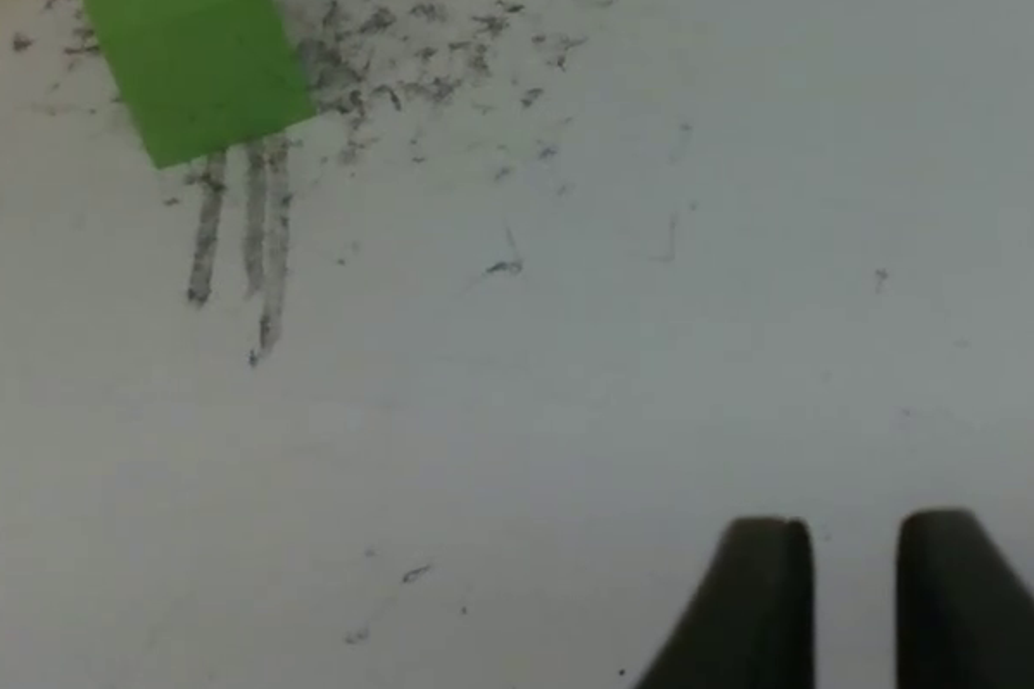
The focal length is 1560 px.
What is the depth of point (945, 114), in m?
0.300
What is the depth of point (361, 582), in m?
0.237
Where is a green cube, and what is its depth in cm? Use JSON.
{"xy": [178, 2], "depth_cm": 28.9}
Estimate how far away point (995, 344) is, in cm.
26.0
